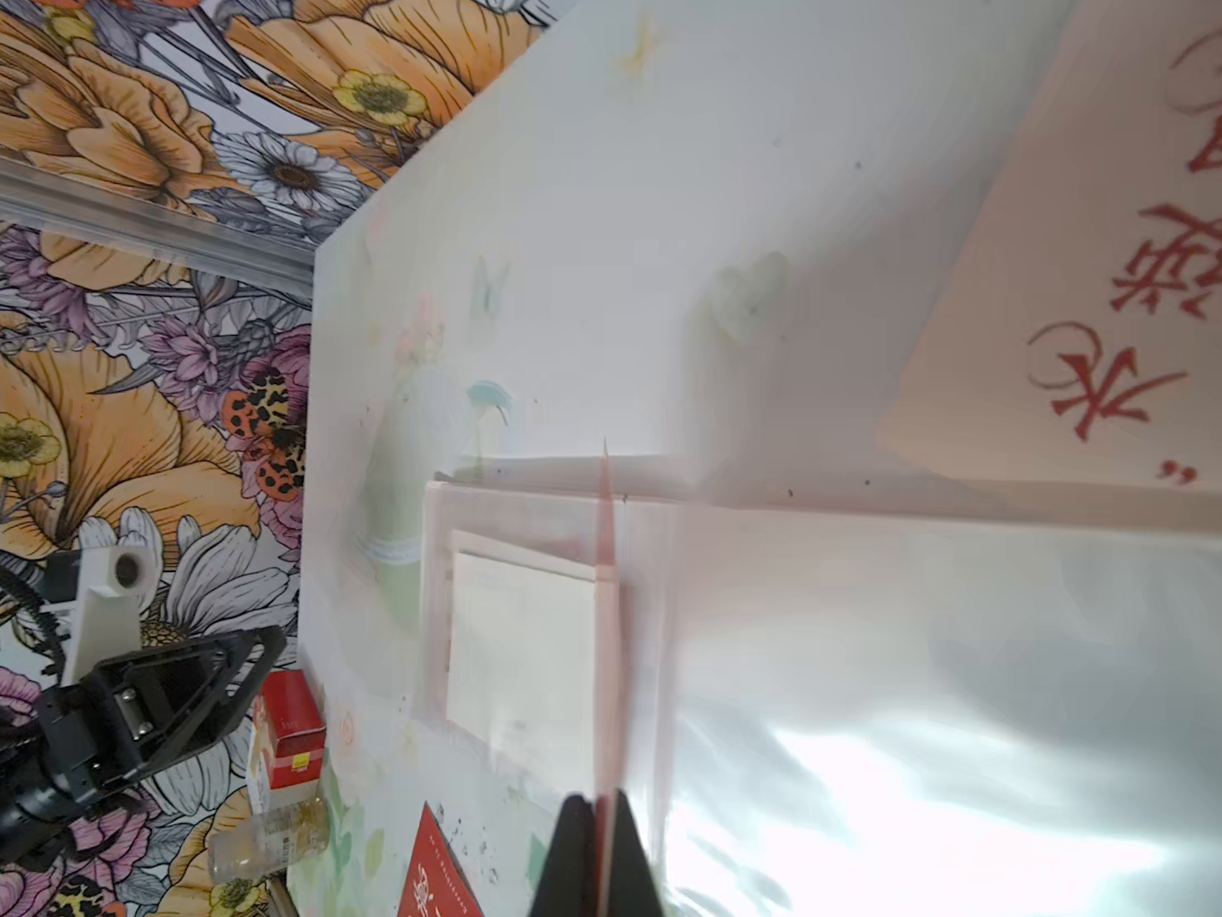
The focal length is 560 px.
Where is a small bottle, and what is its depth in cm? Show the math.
Location: (280, 836)
Endpoints: (255, 814), (281, 869)
Size in pixels = √((281 - 255)² + (869 - 814)²) = 61 px
Real size ≈ 5.5 cm
Depth = focal length · real size / size in pixels = 560 · 5.5 / 61 = 50.5 cm
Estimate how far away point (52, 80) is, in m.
0.40
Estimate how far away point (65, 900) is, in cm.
58.1
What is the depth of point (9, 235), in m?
0.53
